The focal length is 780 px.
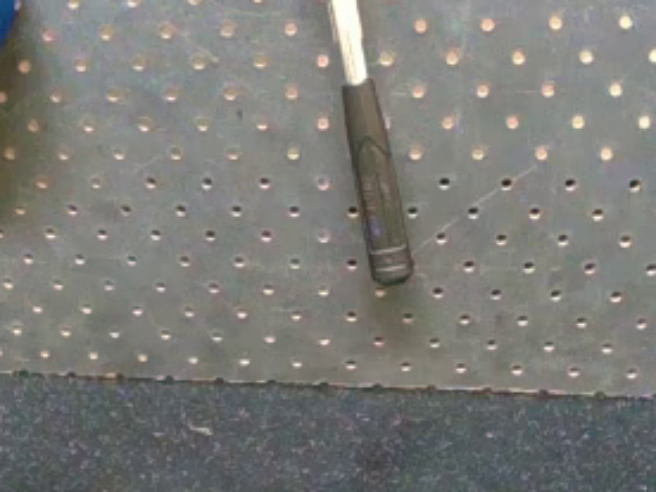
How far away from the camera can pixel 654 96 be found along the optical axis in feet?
1.049

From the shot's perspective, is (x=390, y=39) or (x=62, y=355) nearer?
(x=390, y=39)

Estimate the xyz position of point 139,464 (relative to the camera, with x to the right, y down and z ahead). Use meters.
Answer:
(-0.083, 0.096, 0.331)

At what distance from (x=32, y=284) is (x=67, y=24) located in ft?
0.419

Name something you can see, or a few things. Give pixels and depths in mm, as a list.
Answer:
- hammer (350, 93): 317 mm

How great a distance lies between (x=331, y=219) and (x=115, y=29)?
122 millimetres

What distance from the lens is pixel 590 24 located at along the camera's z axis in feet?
1.021

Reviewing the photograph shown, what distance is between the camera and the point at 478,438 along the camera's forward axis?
1.140ft

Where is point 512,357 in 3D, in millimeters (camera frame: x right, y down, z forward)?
(85, 53, 369)

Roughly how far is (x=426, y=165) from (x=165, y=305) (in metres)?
0.140

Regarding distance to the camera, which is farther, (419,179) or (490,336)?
(490,336)

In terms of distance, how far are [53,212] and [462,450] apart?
21.5 centimetres

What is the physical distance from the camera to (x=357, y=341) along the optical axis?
37.2 centimetres

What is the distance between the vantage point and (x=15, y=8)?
0.321 meters

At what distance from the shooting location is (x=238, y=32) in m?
0.321

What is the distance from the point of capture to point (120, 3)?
1.048ft

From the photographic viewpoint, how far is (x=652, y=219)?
339 mm

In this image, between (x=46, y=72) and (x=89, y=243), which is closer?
(x=46, y=72)
